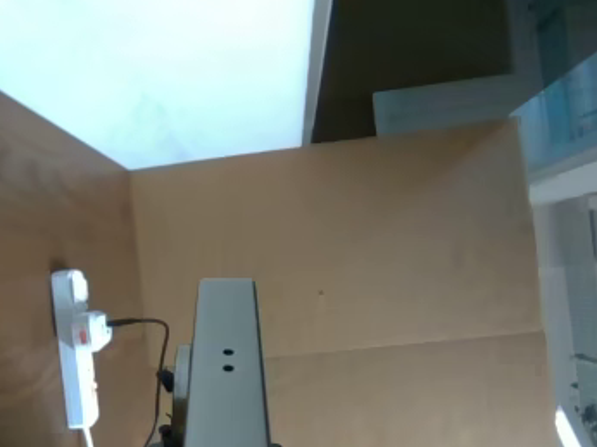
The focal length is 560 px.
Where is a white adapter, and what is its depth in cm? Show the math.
Position in the image: (83, 333)
Endpoints: (75, 270), (95, 421)
Apparent size = sqrt((95 - 75)**2 + (421 - 270)**2) = 152 px
Real size ~ 20.7 cm
Distance = focal length * real size / apparent size = 560 * 20.7 / 152 = 76.3 cm
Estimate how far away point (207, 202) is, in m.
1.132
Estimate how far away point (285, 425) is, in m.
1.113
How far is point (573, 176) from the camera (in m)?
2.690
